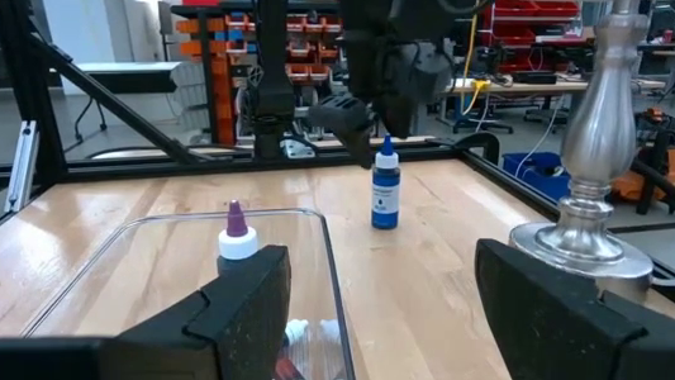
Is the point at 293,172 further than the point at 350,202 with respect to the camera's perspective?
Yes

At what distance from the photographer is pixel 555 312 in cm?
7.2

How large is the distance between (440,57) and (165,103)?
362.4 cm

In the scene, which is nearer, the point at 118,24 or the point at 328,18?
the point at 328,18

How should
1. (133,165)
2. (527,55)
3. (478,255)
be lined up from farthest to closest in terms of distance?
(527,55) → (133,165) → (478,255)

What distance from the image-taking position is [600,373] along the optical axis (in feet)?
0.202

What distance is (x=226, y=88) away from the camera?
7.841ft

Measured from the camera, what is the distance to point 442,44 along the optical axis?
39.0 centimetres

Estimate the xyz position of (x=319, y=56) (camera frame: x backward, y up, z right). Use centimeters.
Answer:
(-211.8, 69.4, -9.2)

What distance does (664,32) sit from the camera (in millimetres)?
4032

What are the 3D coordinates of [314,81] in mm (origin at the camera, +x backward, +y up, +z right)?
(-2118, 562, -118)

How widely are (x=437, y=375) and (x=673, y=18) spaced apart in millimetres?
5306

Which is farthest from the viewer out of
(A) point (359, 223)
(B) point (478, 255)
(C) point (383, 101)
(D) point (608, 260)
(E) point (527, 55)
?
(E) point (527, 55)

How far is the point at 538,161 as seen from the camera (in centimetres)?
264.2

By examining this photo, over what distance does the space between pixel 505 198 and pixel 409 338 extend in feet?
1.090

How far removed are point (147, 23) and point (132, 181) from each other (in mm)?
4297

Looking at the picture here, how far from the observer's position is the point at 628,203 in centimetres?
246.7

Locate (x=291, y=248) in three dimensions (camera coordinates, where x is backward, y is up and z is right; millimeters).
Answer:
(-459, -66, -51)

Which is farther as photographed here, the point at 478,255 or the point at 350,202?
the point at 350,202

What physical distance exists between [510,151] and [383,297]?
316.2cm

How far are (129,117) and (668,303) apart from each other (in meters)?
0.722

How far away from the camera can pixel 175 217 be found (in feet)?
1.765

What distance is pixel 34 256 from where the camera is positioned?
0.452 metres
